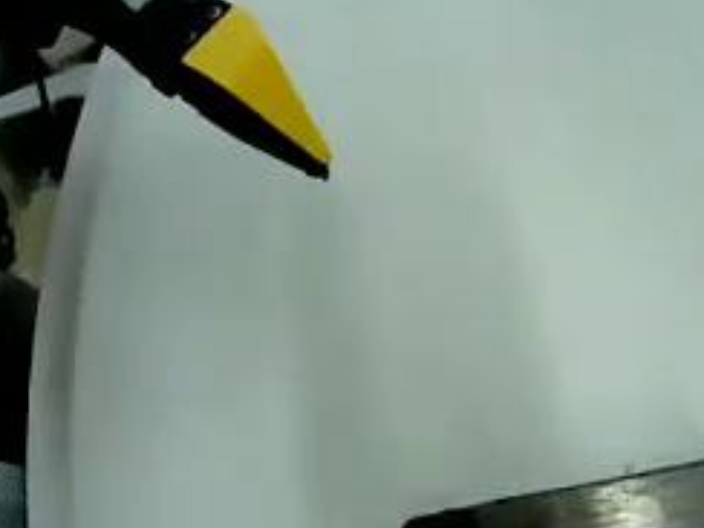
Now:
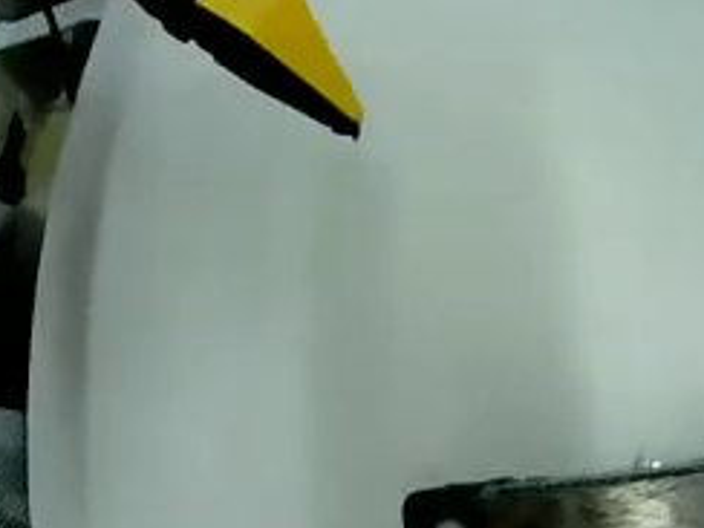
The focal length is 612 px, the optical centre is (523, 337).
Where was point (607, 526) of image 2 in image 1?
[599, 525]
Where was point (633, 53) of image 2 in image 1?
[595, 87]
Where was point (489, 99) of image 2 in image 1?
[461, 138]
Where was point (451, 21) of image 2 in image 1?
[423, 68]
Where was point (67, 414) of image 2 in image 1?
[65, 449]
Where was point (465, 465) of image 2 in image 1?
[459, 486]
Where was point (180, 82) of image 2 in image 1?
[167, 132]
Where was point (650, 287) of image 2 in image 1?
[624, 302]
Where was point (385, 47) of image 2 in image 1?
[361, 95]
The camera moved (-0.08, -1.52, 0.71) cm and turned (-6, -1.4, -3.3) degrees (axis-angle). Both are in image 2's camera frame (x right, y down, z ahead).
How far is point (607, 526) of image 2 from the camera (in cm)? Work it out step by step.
Match in image 1: (599, 525)
Lens distortion: too large to triangulate
Estimated depth ≈ 14.4 cm
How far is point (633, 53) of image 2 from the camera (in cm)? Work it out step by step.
Match in image 1: (595, 87)
Lens distortion: too large to triangulate
Estimated depth ≈ 22.2 cm
